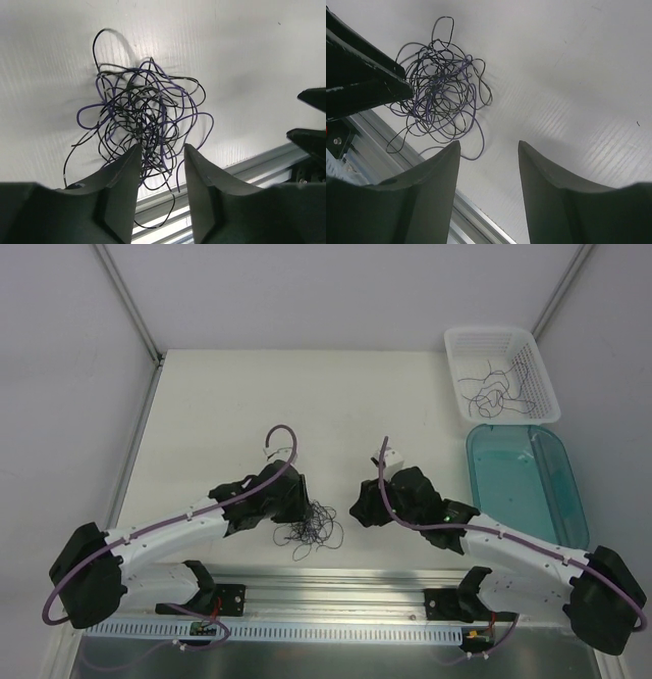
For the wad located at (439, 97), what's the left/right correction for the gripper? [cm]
7.0 centimeters left

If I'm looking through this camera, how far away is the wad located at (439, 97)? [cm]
27.8 centimeters

